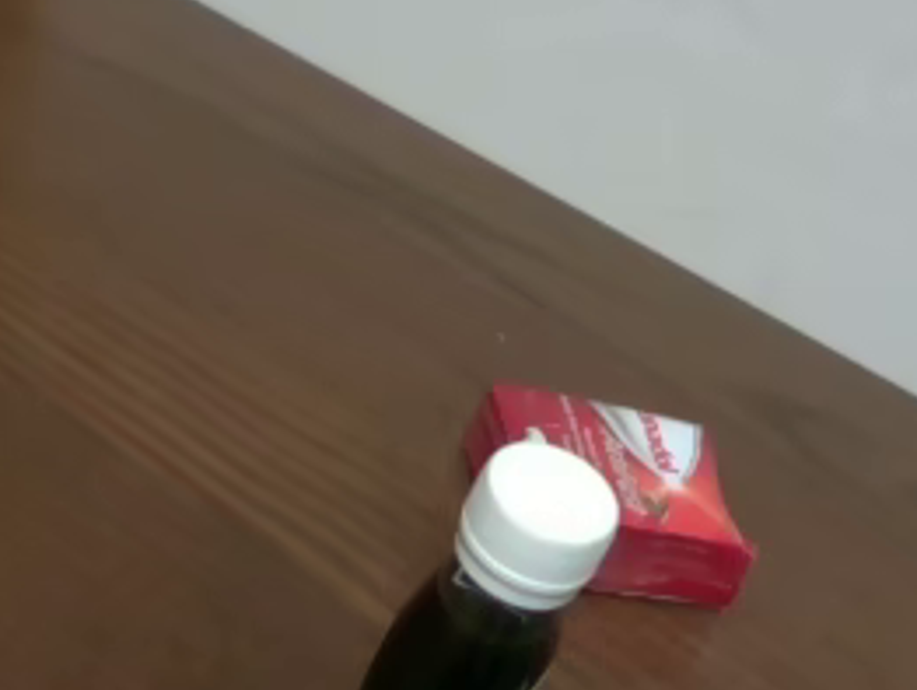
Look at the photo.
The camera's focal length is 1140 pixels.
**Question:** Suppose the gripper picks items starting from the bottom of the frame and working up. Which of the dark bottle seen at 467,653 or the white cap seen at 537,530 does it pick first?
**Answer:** The dark bottle.

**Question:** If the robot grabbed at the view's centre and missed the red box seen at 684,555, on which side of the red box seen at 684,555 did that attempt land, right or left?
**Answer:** Left.

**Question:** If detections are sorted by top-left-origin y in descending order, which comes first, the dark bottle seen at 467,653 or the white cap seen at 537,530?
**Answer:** The dark bottle.

